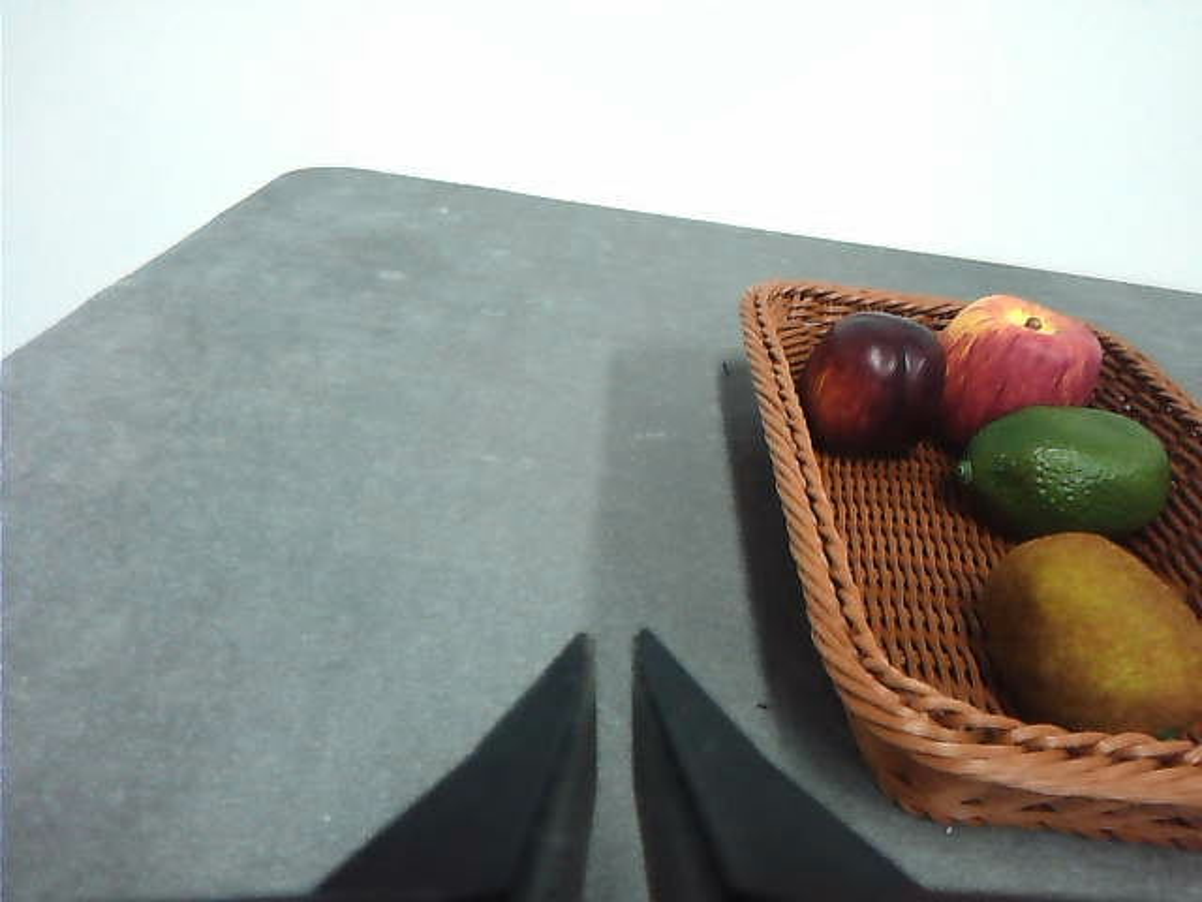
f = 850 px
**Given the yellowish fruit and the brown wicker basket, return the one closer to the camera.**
The brown wicker basket is nearer the lens.

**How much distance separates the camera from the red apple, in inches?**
Approximately 14.5 inches.

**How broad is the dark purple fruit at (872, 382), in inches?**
About 2.3 inches across.

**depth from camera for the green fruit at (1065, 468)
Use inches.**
About 13.0 inches.

